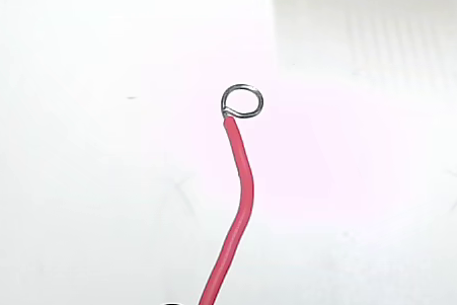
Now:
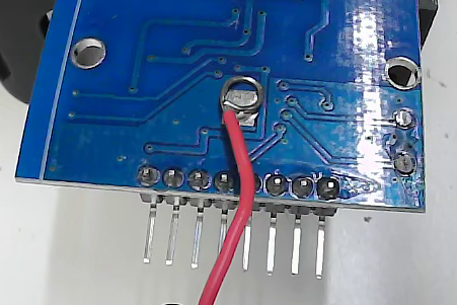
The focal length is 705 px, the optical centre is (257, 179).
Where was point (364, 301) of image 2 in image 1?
out of view
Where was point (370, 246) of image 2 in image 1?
out of view
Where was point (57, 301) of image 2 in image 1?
[290, 27]
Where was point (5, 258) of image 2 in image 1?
[243, 5]
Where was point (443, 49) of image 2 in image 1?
out of view
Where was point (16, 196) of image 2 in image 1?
out of view
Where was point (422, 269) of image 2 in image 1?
out of view
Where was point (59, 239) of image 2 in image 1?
out of view
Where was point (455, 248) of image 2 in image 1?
out of view
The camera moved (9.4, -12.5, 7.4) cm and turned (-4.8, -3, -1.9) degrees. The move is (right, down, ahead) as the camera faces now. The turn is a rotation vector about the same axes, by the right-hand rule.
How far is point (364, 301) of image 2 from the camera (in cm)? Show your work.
Match in image 1: out of view, so can't triangulate
Estimated depth ≈ 20.6 cm
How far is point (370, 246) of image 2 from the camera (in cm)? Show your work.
Match in image 1: out of view, so can't triangulate
Estimated depth ≈ 21.2 cm
